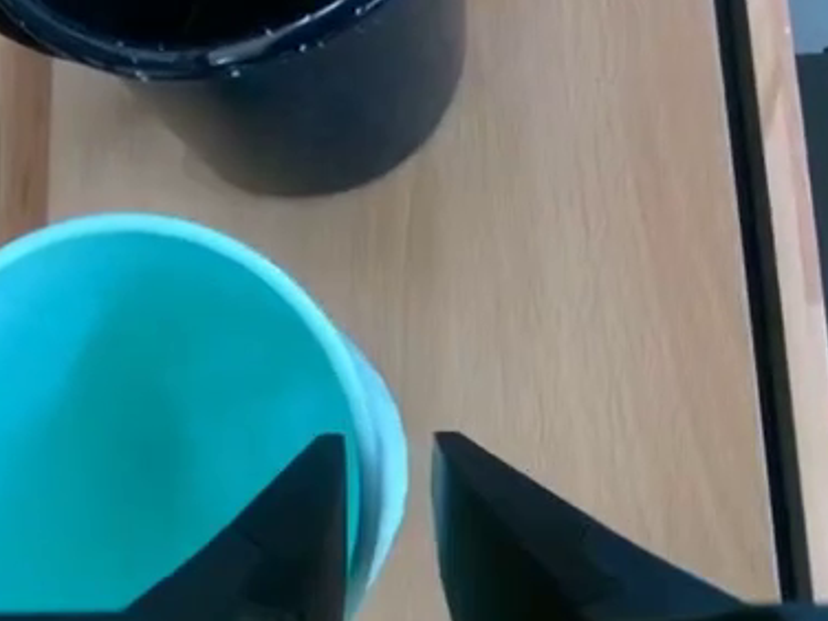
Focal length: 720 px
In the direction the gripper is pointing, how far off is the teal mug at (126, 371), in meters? 0.032m
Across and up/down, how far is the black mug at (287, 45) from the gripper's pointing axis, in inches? 0.7in to the left, then 2.4in up
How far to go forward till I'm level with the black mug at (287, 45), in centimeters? 2.9cm
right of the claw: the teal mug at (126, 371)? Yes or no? no
